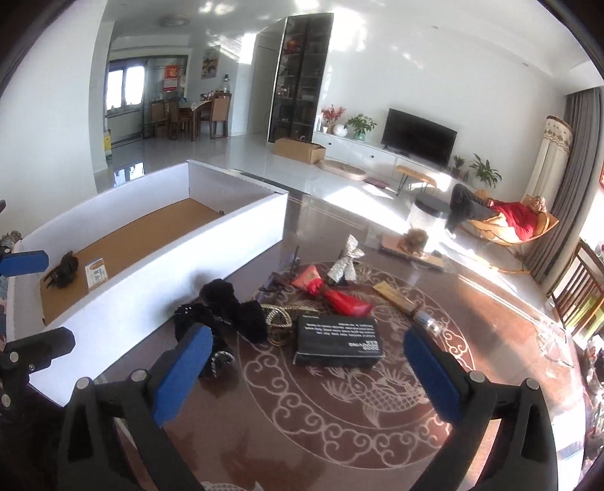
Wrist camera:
depth gap point <389, 182> vs point <277, 442> ... 240.5 centimeters.
greater camera distance (point <196, 345>, point <476, 122>) ... Point <476, 122>.
point <432, 272> distance from viewpoint ... 44.9 centimeters.
